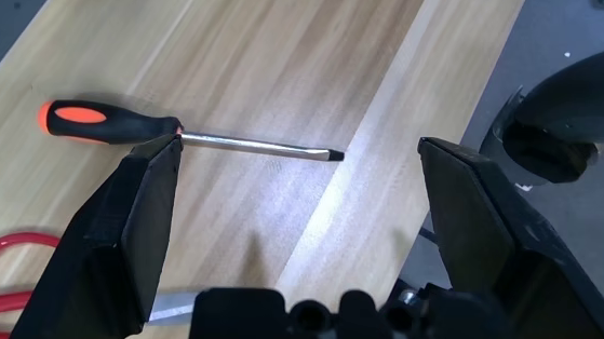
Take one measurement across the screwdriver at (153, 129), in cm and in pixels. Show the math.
Actual size ~ 18.1 cm
Endpoints: (38, 114), (343, 155)
Size in the image = sqrt((343 - 38)**2 + (155 - 114)**2) = 308 px
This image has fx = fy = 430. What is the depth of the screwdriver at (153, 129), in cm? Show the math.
Distance from the camera = focal length * actual size / size in the image = 430 * 18.1 / 308 = 25.3 cm
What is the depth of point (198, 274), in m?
0.229
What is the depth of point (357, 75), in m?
0.250
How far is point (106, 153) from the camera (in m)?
0.259
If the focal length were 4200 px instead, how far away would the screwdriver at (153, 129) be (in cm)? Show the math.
Distance from the camera = focal length * actual size / size in the image = 4200 * 18.1 / 308 = 246.8 cm
